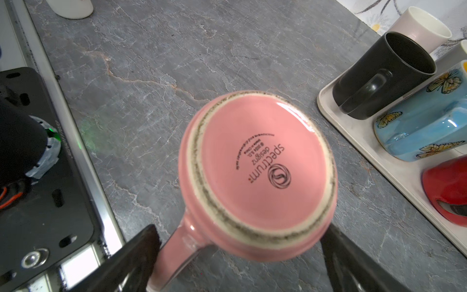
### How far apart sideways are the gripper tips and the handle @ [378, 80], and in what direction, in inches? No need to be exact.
My estimate is 7 inches to the right.

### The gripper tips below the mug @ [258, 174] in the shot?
Yes.

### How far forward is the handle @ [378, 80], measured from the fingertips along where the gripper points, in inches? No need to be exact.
Still 6 inches.

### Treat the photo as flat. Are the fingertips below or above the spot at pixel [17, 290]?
In the photo, the fingertips are above the spot at pixel [17, 290].

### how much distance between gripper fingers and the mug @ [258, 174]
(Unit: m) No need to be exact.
It measures 0.04 metres.

